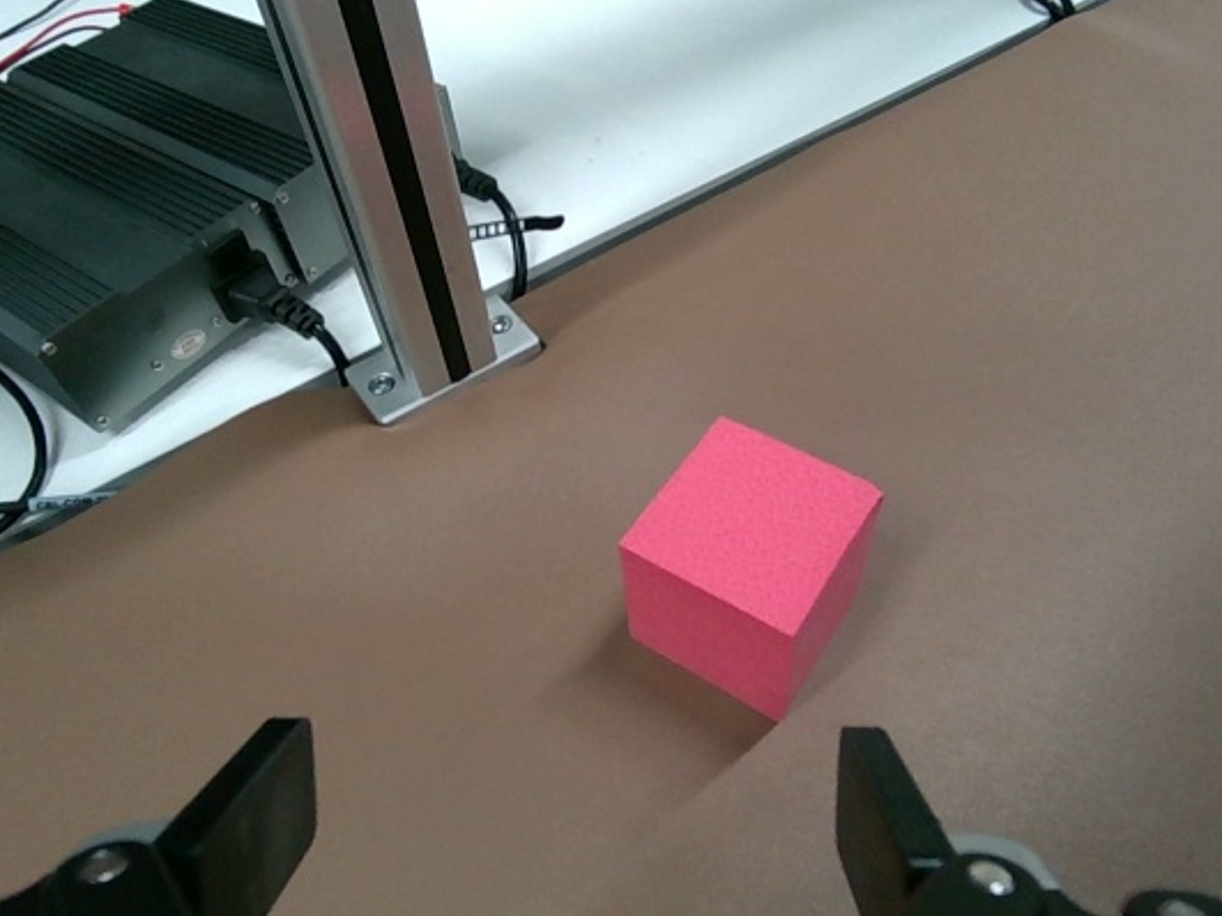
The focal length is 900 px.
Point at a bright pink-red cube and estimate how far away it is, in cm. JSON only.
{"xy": [753, 558], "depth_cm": 26.5}
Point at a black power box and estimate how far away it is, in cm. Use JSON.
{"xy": [86, 240], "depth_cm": 40.4}
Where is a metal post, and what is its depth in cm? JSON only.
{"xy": [362, 125], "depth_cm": 28.9}
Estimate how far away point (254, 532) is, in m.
0.354
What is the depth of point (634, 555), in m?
0.270
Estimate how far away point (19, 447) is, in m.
0.397
